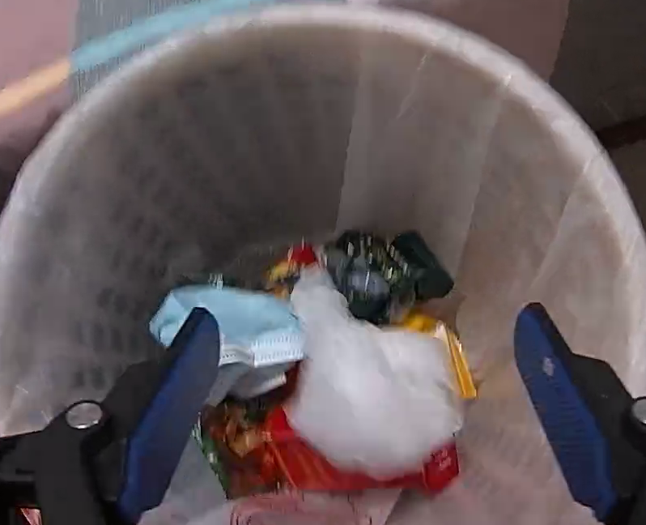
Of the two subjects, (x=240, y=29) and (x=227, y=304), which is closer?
(x=240, y=29)

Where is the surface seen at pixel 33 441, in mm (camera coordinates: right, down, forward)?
(-52, 34, 75)

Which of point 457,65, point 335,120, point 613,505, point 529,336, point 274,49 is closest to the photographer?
point 613,505

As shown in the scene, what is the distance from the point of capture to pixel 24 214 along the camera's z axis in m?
0.202

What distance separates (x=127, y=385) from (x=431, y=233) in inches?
9.13

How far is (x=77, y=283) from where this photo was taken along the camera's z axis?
0.783 feet

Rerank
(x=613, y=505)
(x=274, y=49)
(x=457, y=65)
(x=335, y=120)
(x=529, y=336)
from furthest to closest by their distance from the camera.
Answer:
(x=335, y=120), (x=274, y=49), (x=457, y=65), (x=529, y=336), (x=613, y=505)

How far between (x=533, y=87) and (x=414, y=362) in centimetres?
14.4

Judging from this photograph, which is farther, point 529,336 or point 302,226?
point 302,226

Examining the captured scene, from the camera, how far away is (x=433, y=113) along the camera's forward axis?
8.71 inches

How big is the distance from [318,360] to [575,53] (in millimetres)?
251

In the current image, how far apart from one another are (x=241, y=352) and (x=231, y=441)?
57mm

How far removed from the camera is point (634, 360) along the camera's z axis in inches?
5.78

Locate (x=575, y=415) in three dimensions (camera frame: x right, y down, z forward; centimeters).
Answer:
(4.5, 3.0, 8.0)

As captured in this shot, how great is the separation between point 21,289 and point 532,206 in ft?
0.779

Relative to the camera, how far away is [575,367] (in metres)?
0.087

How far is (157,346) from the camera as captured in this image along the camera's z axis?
0.312 m

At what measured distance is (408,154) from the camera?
0.252 meters

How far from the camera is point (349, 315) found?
0.927 ft

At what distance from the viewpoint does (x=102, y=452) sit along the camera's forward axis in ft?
0.245

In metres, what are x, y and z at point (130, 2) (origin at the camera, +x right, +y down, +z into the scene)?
(-0.116, -0.145, 0.246)

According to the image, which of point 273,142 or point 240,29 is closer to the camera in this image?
point 240,29

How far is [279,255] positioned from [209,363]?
0.228m
